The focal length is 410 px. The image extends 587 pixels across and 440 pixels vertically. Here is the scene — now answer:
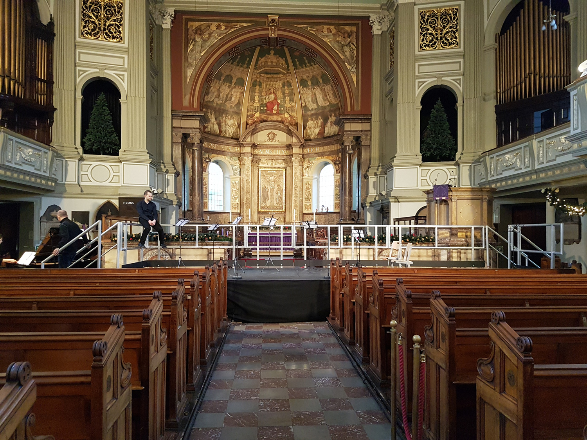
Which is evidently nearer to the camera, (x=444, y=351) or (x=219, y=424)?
(x=444, y=351)

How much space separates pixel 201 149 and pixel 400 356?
17.2 meters

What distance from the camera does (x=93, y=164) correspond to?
12656 millimetres

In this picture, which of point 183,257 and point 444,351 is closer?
point 444,351

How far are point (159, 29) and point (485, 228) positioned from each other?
14193 millimetres

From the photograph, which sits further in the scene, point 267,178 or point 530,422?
point 267,178

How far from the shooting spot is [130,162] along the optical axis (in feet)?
42.4

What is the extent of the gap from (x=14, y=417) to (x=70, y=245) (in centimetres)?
732

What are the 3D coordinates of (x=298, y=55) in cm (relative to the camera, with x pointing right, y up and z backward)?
(24, 796, -1973)

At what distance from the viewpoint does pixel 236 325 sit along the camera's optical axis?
7.45m

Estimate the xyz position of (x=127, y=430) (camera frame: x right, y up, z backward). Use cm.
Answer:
(-94, -120, -231)

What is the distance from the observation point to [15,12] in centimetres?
1067

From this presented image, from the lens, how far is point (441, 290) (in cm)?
436

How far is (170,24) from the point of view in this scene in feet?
53.8

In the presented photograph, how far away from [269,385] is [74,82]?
12133 millimetres

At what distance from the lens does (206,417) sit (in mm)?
3615

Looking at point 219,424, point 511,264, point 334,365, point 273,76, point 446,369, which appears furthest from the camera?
point 273,76

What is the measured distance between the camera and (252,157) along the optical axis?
70.6 feet

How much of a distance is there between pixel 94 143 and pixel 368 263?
932 centimetres

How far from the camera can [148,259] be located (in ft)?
33.4

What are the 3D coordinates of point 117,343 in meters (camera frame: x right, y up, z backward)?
(-0.87, -0.61, -2.02)

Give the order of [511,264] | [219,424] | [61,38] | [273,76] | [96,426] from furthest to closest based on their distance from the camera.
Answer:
1. [273,76]
2. [61,38]
3. [511,264]
4. [219,424]
5. [96,426]

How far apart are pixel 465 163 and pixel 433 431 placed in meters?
12.2
